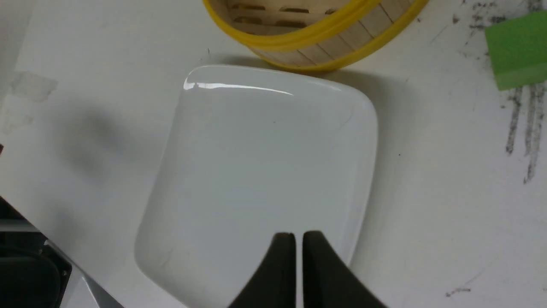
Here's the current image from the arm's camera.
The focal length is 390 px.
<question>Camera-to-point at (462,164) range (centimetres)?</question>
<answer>27.9cm</answer>
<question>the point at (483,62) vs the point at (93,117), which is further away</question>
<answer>the point at (93,117)</answer>
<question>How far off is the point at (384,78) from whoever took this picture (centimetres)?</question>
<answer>32.3cm</answer>
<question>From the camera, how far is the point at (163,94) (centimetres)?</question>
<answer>49.6cm</answer>
